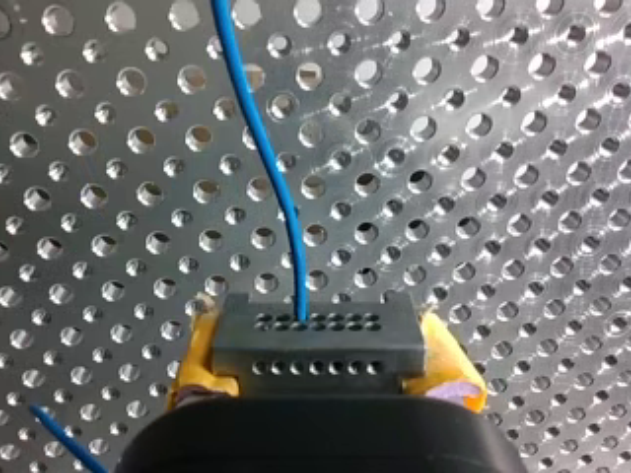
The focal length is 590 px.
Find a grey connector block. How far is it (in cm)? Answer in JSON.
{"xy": [344, 353], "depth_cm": 11.4}
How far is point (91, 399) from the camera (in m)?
0.260
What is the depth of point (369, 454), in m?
0.075
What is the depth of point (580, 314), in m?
0.256
